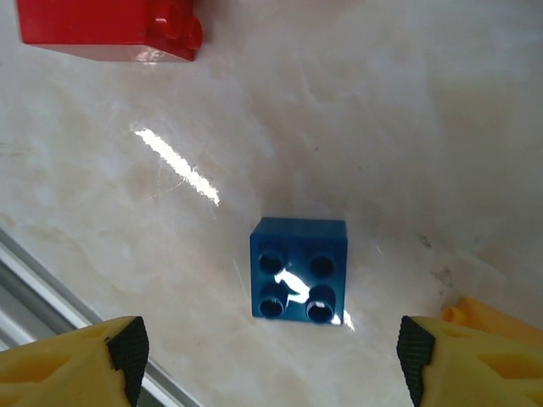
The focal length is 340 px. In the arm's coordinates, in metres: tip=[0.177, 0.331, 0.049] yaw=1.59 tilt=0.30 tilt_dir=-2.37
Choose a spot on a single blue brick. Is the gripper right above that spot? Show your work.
Single blue brick: at (299, 270)
Going straight down, the gripper lands at: (283, 304)
Error right in the image ≈ 0.005 m
Error up in the image ≈ 0.011 m
Image right, in the arm's axes = (cos(yaw), sin(yaw)) = (cos(1.59), sin(1.59)) = (-0.019, 1.000)
Image up, in the arm's axes = (-sin(yaw), cos(yaw)) = (-1.000, -0.019)
Move = error right × image right + error up × image up = 0.005 × (-0.019, 1.000) + 0.011 × (-1.000, -0.019) = (-0.011, 0.005) m
New position = tip + move = (0.177, 0.331) + (-0.011, 0.005) = (0.166, 0.336) m
Distance to move = √((-0.011)² + 0.005²) = 0.012 m
Lined up (within 0.02 m)? 0.012 < 0.02, so yes
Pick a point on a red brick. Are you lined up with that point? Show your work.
Red brick: at (110, 30)
Going straight down, the gripper lands at: (283, 304)
Error right in the image ≈ -0.043 m
Error up in the image ≈ 0.082 m
Image right, in the arm's axes = (cos(yaw), sin(yaw)) = (cos(1.59), sin(1.59)) = (-0.019, 1.000)
Image up, in the arm's axes = (-sin(yaw), cos(yaw)) = (-1.000, -0.019)
Move = error right × image right + error up × image up = -0.043 × (-0.019, 1.000) + 0.082 × (-1.000, -0.019) = (-0.081, -0.045) m
New position = tip + move = (0.177, 0.331) + (-0.081, -0.045) = (0.096, 0.286) m
Distance to move = √((-0.081)² + (-0.045)²) = 0.093 m
Lined up (within 0.02 m)? 0.093 ≥ 0.02, so no
